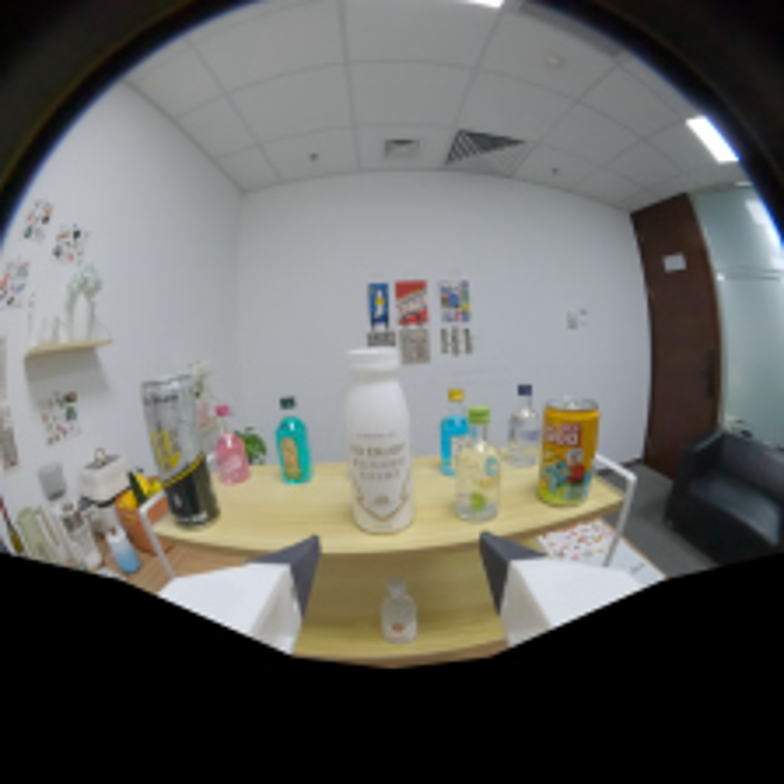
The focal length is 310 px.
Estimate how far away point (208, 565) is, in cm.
56.9
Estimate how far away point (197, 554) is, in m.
0.60
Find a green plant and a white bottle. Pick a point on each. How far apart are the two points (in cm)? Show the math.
Green plant: at (253, 446), depth ≈ 140.9 cm
White bottle: at (376, 411), depth ≈ 22.1 cm
Difference across the image ≈ 72.5 cm
Depth difference = 140.9 - 22.1 = 118.8 cm
Distance = √(difference across the image² + depth difference²) = √(72.5² + 118.8²) = 139.2 cm
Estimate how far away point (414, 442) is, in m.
2.15
